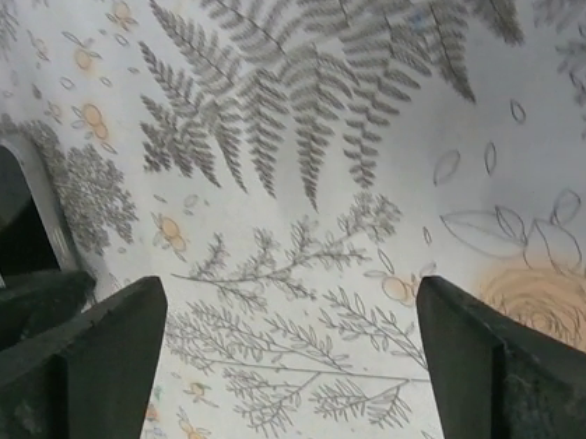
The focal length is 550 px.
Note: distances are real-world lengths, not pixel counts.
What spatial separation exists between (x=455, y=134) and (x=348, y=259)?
61mm

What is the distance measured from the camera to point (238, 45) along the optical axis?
0.185 meters

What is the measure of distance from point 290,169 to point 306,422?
122mm

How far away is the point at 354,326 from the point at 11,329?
0.154 m

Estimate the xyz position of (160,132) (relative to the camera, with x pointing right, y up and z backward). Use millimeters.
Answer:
(-54, 35, -222)

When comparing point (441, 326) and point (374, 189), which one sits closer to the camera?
point (441, 326)

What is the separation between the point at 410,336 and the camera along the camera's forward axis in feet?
0.646

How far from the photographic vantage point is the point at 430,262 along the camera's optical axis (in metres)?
0.180

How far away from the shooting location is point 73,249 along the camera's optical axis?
291mm

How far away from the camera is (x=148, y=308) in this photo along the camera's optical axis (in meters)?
0.136

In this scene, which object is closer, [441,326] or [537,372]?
[537,372]

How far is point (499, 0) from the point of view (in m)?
0.138

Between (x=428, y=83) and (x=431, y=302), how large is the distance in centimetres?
6.3

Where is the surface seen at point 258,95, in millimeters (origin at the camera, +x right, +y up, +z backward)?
(-12, 43, -189)

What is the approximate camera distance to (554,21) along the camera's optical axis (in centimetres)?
13.4

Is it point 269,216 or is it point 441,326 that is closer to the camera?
point 441,326

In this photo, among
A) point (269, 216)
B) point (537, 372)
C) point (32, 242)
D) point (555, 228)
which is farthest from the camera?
point (32, 242)

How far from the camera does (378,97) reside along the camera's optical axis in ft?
0.547

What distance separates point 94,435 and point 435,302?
0.082m

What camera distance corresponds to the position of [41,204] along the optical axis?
0.272 metres

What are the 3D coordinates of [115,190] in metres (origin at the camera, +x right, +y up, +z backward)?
(-0.082, 0.013, -0.253)

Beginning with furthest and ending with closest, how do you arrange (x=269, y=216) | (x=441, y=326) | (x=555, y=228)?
(x=269, y=216) → (x=555, y=228) → (x=441, y=326)

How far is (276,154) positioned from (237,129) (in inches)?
0.71
